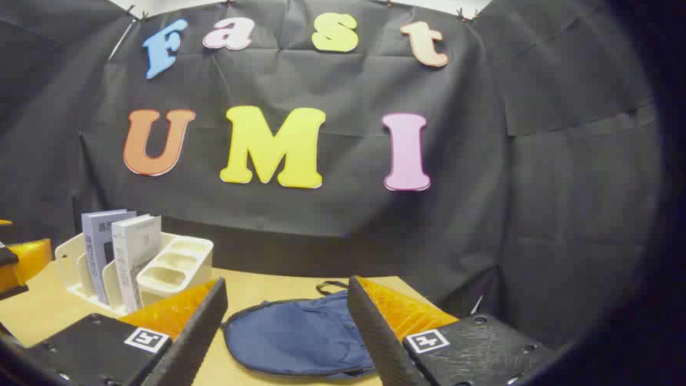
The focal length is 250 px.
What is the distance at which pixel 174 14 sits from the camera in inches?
31.86

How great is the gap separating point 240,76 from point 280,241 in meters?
0.710

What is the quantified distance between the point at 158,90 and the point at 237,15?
1.857 feet

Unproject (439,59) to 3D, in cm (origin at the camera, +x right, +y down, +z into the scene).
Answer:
(44.1, -61.1, 87.9)

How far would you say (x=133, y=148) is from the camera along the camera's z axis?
2.426 ft

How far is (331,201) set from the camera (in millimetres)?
823

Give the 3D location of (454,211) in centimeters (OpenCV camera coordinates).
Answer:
(41.5, 7.5, 86.7)

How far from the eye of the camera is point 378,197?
0.832 m

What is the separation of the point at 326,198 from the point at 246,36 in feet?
2.793

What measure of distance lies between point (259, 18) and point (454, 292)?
5.108 ft

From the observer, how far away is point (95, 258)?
28.6 centimetres

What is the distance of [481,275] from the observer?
857mm

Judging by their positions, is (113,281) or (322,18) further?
(322,18)

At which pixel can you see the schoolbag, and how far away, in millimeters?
(292, 339), 366 millimeters

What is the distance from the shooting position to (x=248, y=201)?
0.795 m

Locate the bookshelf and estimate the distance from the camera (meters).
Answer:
[177,265], 0.415 meters

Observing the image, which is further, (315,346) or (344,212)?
(344,212)

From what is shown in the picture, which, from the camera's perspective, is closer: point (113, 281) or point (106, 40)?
point (113, 281)

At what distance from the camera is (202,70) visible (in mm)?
811
